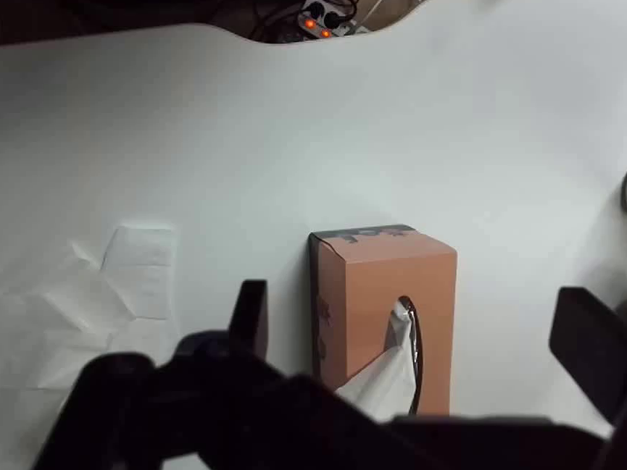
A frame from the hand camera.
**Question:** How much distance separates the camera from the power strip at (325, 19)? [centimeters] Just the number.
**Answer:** 56.0

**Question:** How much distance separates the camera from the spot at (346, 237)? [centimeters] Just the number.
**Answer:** 57.4

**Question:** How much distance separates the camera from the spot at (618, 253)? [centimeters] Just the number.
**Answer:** 72.7

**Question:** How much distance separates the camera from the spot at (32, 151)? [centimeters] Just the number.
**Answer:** 50.0

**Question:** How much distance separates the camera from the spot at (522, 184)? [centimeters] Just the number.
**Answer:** 65.8

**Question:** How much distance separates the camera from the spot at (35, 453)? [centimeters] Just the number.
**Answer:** 56.6

